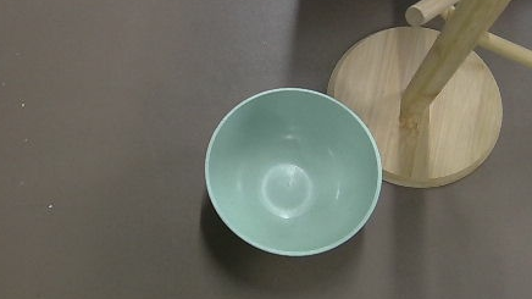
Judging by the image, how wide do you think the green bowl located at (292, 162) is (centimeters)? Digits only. 13.4
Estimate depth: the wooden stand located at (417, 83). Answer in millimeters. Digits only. 444
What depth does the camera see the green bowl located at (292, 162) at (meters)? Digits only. 0.480
